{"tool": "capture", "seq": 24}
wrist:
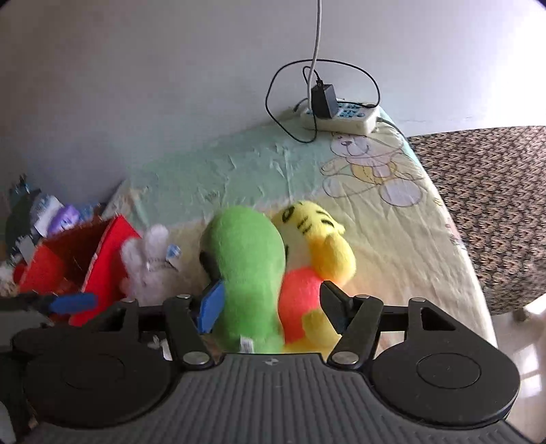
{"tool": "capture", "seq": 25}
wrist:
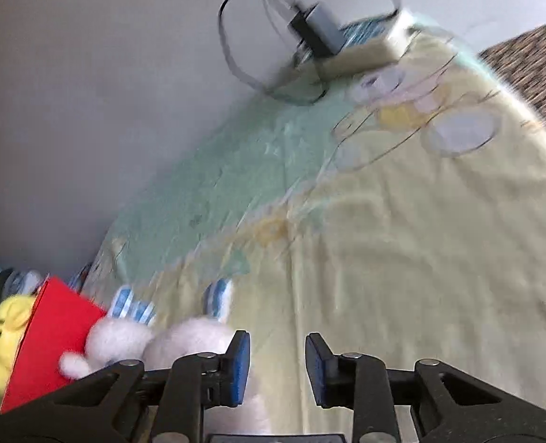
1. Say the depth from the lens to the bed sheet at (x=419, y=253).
approx. 202 mm
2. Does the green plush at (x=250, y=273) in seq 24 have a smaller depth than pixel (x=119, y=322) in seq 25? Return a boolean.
true
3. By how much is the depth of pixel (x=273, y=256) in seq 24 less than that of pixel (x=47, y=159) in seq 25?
474 mm
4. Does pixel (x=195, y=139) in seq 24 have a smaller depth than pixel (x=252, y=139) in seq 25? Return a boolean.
false
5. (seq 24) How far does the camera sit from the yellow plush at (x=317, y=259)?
approx. 217 mm
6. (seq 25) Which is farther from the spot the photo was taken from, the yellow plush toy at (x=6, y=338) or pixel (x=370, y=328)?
the yellow plush toy at (x=6, y=338)
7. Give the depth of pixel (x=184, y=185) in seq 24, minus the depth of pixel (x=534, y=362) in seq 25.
417 mm
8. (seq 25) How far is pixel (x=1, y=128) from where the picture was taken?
approx. 605 mm
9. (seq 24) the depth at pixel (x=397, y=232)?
approx. 297 mm
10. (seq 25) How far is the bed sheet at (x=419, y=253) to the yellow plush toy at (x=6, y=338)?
approx. 350 mm
